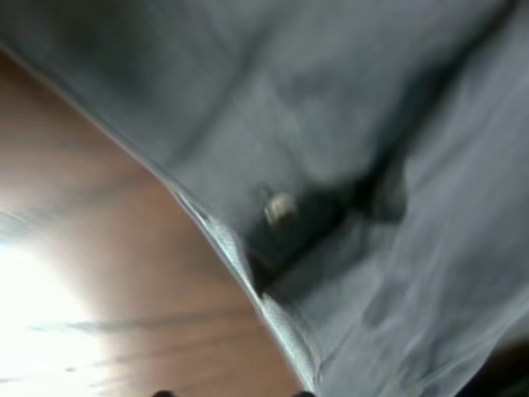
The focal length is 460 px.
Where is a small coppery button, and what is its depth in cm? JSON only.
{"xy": [282, 210], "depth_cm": 20.2}
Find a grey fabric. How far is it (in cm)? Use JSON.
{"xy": [248, 90], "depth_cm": 17.3}
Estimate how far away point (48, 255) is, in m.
0.160
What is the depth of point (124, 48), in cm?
14.6
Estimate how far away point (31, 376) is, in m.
0.174
